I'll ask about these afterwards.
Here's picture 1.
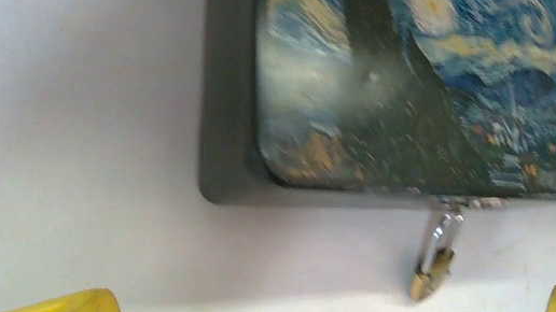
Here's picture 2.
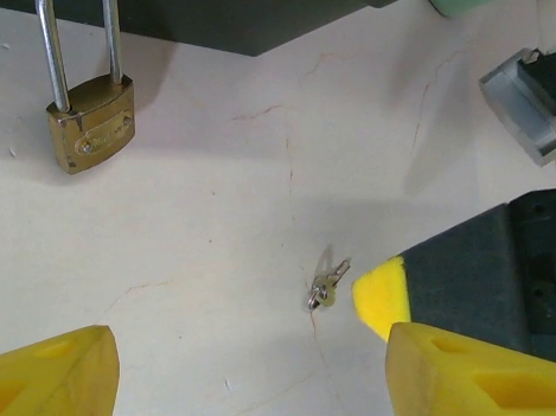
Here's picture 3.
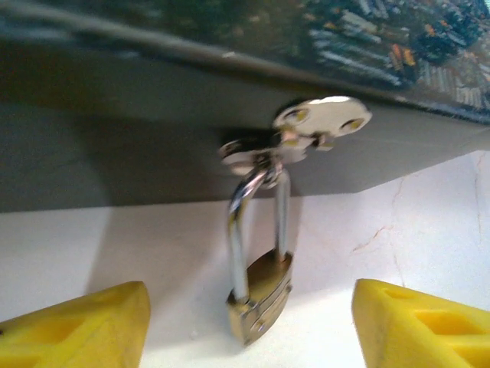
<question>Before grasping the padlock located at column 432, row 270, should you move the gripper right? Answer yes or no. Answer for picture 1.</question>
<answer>Yes</answer>
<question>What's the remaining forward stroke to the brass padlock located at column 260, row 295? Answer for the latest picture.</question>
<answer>Around 0.005 meters</answer>
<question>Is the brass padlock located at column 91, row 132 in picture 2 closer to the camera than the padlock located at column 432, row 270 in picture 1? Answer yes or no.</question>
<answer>Yes</answer>
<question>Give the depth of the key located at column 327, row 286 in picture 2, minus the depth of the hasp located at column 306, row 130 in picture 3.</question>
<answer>0.187 meters</answer>
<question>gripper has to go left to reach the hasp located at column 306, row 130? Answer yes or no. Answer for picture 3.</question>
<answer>No</answer>
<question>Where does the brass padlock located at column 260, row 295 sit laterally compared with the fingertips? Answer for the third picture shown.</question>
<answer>0.004 meters to the right</answer>
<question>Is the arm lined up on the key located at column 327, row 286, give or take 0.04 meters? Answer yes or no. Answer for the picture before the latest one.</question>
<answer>No</answer>
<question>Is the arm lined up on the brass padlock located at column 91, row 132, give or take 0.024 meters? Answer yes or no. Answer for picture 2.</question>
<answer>No</answer>
